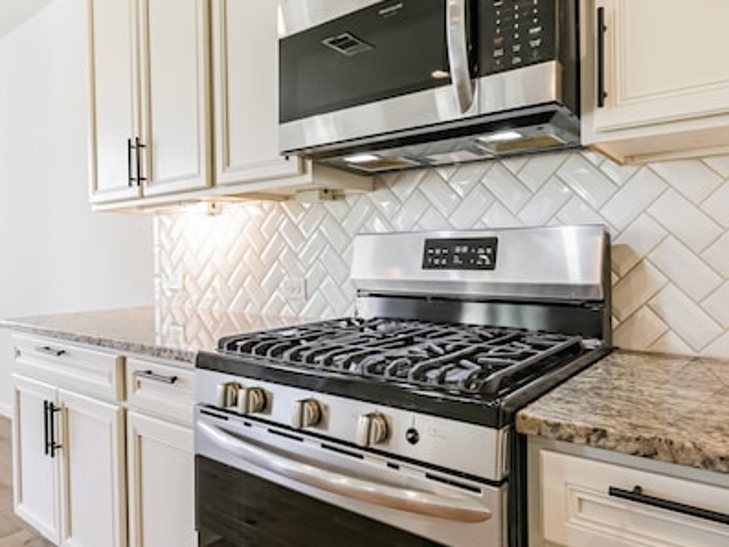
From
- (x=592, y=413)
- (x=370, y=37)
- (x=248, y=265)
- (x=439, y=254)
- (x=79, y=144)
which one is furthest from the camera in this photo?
(x=79, y=144)

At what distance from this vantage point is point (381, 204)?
1.94 metres

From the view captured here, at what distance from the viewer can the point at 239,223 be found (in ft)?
7.85

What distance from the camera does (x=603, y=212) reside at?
147 centimetres

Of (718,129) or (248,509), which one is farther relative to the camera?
(248,509)

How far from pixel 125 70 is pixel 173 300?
40.1 inches

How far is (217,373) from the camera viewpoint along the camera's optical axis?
4.83 ft

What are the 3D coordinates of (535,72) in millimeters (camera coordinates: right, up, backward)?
(353, 415, -1143)

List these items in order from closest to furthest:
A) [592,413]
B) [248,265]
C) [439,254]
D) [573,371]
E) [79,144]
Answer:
[592,413], [573,371], [439,254], [248,265], [79,144]

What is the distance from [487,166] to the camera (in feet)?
5.46

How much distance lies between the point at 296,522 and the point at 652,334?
0.96 meters

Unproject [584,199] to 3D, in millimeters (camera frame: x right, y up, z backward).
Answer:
(591, 200, -1497)

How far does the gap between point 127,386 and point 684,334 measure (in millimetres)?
1624

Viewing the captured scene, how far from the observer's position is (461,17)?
1230 millimetres

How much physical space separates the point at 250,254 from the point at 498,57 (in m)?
1.42

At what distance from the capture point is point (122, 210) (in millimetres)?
2519

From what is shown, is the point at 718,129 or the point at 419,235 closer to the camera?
the point at 718,129

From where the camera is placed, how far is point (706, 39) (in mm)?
1043

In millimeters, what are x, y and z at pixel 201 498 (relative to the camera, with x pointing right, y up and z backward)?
(-419, -577, -1542)

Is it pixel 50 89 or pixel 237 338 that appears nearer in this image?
pixel 237 338

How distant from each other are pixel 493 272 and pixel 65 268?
310cm

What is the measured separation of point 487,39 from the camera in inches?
48.2

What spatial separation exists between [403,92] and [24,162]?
11.8 feet
